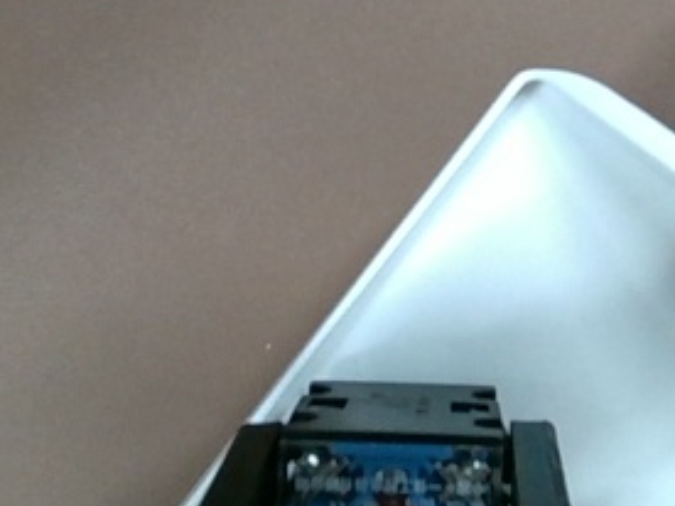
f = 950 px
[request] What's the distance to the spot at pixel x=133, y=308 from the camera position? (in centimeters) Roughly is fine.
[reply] About 27 cm from the camera.
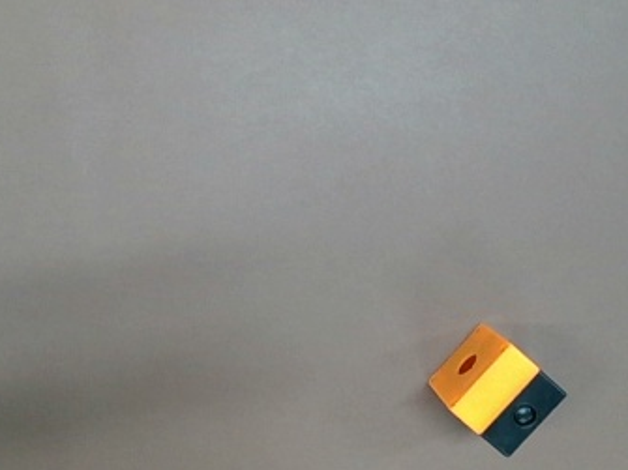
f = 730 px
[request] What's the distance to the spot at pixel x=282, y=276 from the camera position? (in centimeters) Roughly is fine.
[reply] About 62 cm from the camera.
